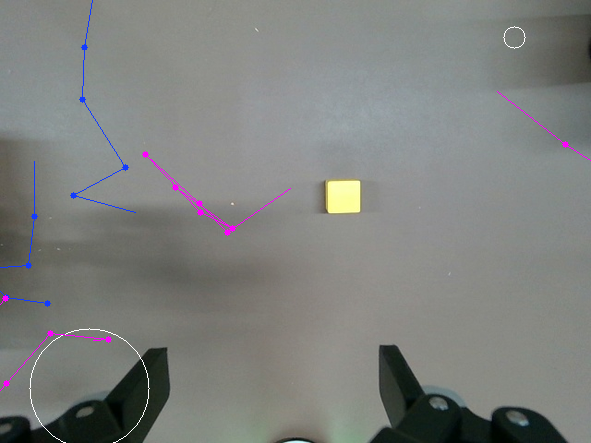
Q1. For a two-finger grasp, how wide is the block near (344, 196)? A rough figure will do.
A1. Looks like 6 cm.

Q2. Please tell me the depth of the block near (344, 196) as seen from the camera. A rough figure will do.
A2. Looks like 55 cm.

